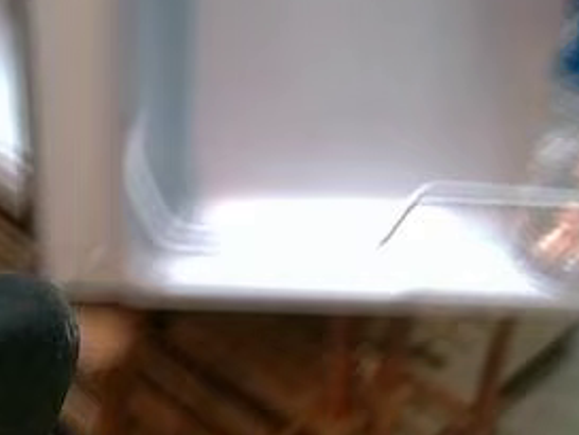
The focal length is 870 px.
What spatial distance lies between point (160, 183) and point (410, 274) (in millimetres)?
128

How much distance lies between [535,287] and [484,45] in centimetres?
11.9

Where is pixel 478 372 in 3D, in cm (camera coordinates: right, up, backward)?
(20.1, -16.6, -92.6)

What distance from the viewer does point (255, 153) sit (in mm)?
425

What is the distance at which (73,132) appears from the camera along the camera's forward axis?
0.373 m

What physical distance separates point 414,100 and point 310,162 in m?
0.058

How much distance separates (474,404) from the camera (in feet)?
2.930

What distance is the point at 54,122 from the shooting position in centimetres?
36.8

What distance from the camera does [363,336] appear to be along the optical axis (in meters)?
0.644

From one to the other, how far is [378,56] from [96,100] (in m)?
0.132

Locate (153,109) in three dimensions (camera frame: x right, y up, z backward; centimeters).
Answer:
(-6.3, 5.0, -39.9)

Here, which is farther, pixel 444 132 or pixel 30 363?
pixel 444 132

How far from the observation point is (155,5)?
14.96 inches

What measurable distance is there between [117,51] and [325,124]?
110mm

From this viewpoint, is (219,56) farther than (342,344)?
No

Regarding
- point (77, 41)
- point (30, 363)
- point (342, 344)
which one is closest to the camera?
point (30, 363)

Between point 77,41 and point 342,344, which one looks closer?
point 77,41

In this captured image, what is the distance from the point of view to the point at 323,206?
43.8cm

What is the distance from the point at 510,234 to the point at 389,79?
0.317ft

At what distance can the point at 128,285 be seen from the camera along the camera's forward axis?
412 millimetres

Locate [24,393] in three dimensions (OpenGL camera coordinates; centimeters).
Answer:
(-2.6, -1.7, -8.4)

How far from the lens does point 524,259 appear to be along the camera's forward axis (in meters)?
0.425

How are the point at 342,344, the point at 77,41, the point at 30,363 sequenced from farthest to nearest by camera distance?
the point at 342,344 > the point at 77,41 > the point at 30,363
